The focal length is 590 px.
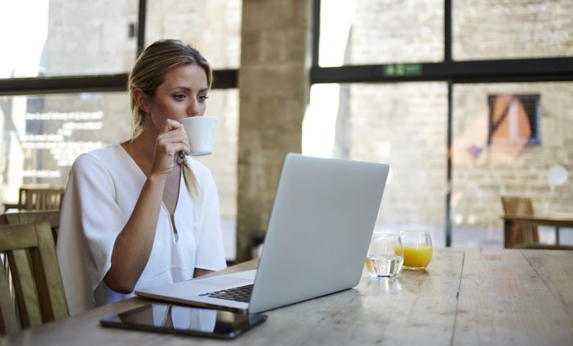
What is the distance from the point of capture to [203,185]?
69.5 inches

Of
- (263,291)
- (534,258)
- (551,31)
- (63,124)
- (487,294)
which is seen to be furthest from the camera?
(63,124)

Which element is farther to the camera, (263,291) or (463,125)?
(463,125)

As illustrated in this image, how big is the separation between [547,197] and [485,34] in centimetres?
139

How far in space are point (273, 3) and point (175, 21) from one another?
1.11m

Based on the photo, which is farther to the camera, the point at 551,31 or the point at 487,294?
the point at 551,31

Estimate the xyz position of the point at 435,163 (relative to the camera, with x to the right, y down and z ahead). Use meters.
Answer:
(1.21, -0.07, 4.82)

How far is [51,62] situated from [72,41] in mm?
304

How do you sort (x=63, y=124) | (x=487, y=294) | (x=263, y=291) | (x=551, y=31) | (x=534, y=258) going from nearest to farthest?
(x=263, y=291) → (x=487, y=294) → (x=534, y=258) → (x=551, y=31) → (x=63, y=124)

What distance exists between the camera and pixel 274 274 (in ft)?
3.05

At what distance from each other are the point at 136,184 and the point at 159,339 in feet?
2.80

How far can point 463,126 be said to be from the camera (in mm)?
4770

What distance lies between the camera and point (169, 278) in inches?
61.4

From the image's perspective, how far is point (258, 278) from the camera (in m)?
0.90

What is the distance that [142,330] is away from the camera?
0.81m

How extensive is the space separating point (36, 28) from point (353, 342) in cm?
601

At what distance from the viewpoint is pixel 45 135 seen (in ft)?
19.0

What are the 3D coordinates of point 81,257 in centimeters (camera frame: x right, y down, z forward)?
(-48, 20, 139)

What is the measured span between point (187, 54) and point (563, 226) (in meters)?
3.25

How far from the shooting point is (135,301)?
3.35 ft

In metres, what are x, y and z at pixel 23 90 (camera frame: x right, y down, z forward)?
(-2.63, -0.82, 5.93)

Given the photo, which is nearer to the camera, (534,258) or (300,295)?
(300,295)

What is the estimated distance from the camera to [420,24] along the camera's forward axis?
490 cm
